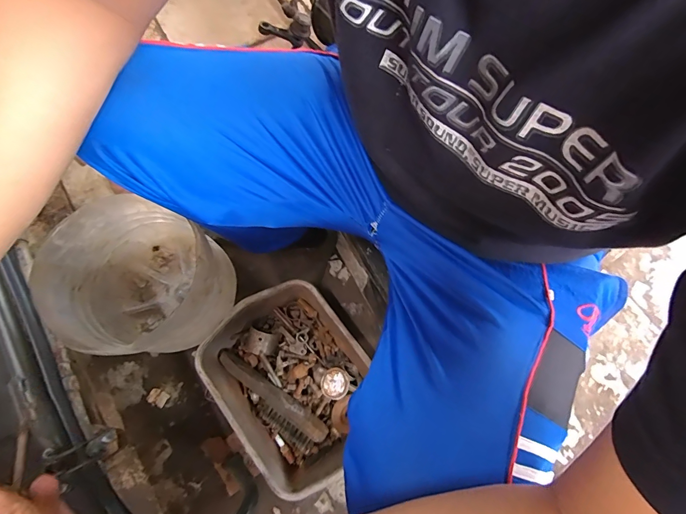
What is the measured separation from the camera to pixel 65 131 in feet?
0.901

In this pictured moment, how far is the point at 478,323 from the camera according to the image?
0.320 m

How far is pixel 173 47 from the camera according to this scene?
33.1 cm

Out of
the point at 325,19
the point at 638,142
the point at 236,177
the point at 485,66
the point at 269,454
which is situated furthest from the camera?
the point at 325,19

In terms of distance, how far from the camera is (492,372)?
0.293 metres

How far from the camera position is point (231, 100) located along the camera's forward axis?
35.3cm

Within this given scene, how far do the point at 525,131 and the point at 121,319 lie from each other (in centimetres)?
78.2

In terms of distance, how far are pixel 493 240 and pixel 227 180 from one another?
0.923 feet

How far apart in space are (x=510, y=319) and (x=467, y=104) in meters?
0.195

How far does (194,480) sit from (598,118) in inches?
32.36

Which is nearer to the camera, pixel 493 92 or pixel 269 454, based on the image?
pixel 493 92

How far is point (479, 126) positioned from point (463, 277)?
159mm

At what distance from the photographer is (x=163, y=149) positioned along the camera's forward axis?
1.104 ft

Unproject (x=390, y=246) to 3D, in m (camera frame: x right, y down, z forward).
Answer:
(0.056, -0.013, 0.418)

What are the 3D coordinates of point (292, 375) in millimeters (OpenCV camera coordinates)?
(-97, 226, 674)

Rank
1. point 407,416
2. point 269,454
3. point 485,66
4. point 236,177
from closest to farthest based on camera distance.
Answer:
point 485,66 < point 407,416 < point 236,177 < point 269,454

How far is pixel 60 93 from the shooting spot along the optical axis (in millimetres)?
260

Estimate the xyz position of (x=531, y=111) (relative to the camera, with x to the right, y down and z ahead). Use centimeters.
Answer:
(10.3, -7.9, 19.3)

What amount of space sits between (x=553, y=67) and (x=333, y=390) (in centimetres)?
61.6

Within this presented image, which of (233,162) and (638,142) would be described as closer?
(638,142)

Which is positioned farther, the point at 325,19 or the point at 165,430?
the point at 325,19

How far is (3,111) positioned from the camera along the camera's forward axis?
0.792 ft

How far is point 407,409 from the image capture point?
0.288 m
